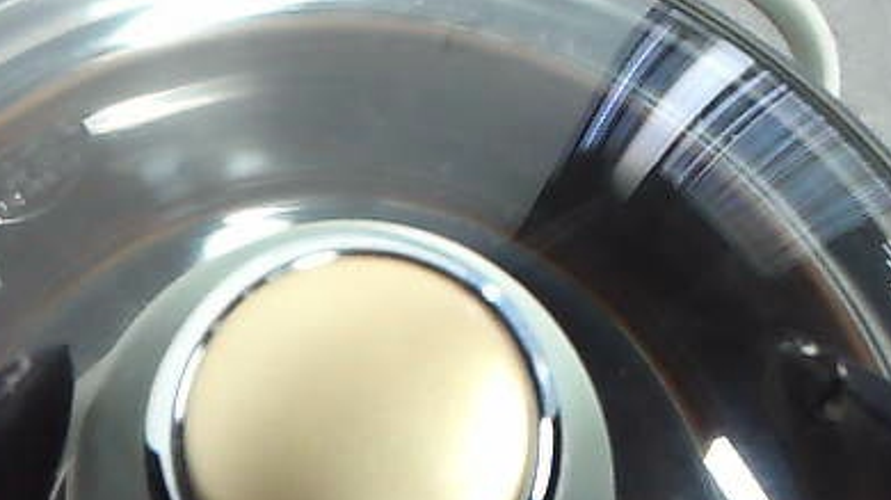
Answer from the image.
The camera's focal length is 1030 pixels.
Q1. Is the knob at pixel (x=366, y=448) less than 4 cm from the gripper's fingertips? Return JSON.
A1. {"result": true}

